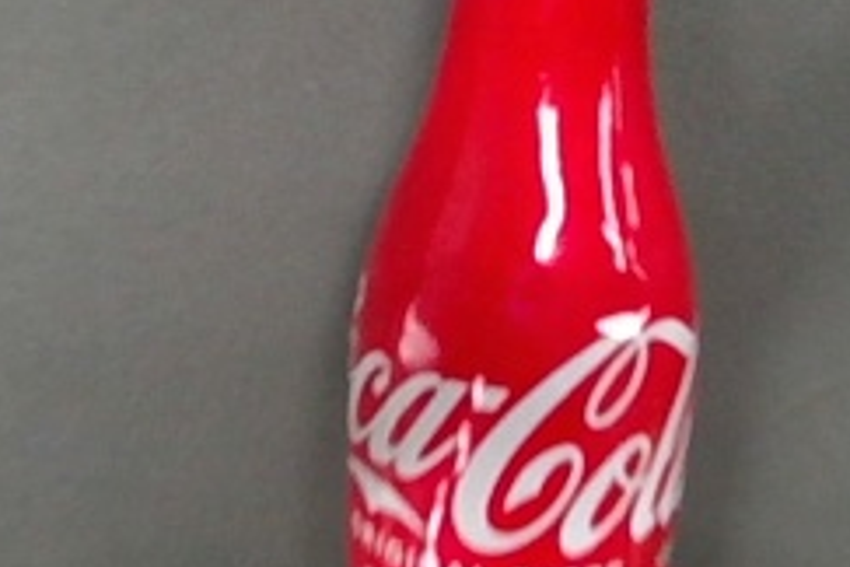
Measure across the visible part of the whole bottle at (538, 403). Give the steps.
Actual size ≈ 4.6 cm
Opposite edges: (346, 390), (695, 415)
Apparent size = √((695 − 346)² + (415 − 390)²) = 350 px
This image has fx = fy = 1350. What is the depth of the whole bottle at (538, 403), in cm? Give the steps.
Distance from the camera = focal length × actual size / apparent size = 1350 × 4.6 / 350 = 17.7 cm
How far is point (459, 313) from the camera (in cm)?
16.3
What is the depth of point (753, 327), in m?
0.227
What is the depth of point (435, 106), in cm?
17.3
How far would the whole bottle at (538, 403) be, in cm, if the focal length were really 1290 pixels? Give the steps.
Distance from the camera = focal length × actual size / apparent size = 1290 × 4.6 / 350 = 17.0 cm
